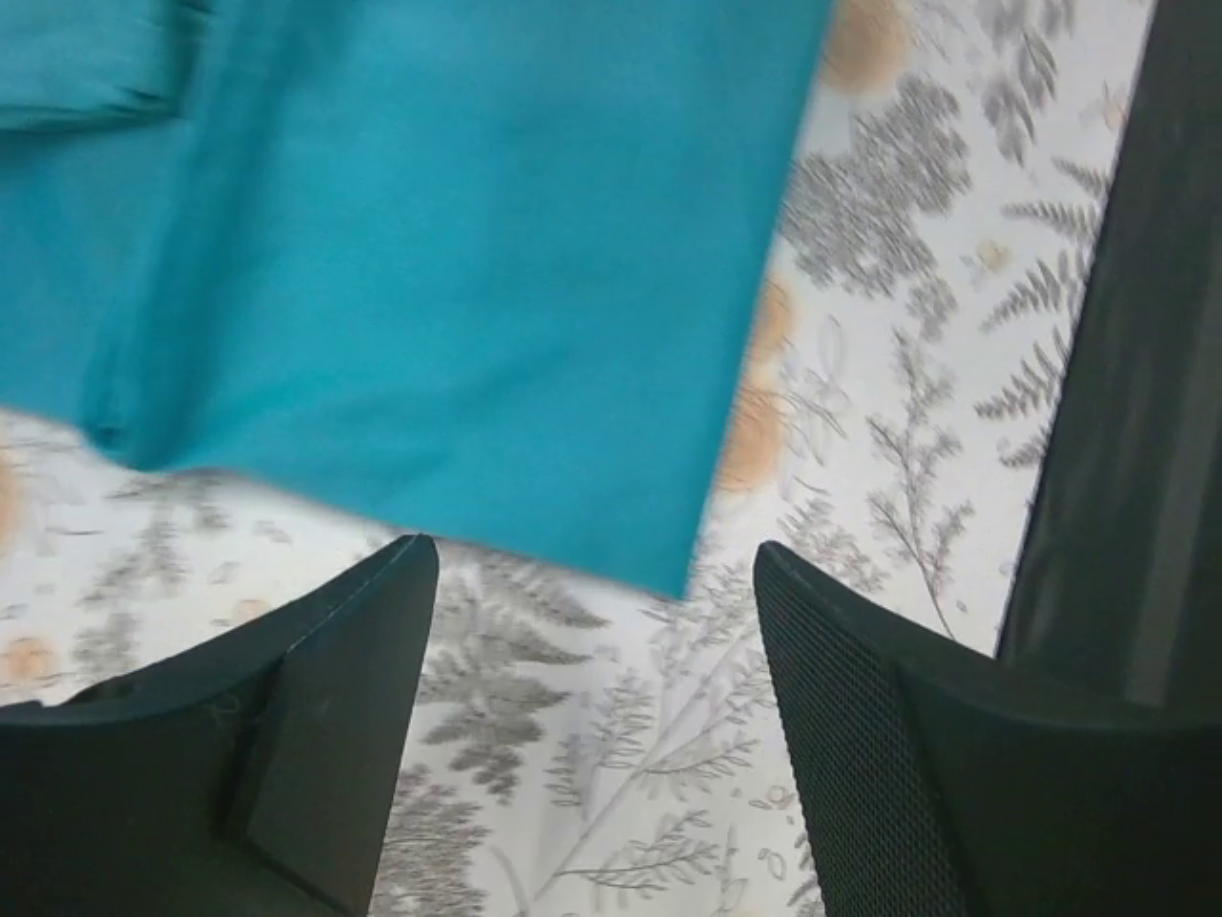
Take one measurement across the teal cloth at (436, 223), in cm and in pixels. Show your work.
Physical size ≈ 20.6 cm
Endpoints: (63, 135), (753, 298)
Size in pixels = √((753 - 63)² + (298 - 135)²) = 709 px
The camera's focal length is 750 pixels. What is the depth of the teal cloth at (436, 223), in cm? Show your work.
Distance = focal length × physical size / size in pixels = 750 × 20.6 / 709 = 21.8 cm
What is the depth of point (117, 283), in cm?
20.7
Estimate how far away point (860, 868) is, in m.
0.088
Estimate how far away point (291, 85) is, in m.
0.216
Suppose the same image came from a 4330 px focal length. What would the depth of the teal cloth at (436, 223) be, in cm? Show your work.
Distance = focal length × physical size / size in pixels = 4330 × 20.6 / 709 = 125.8 cm
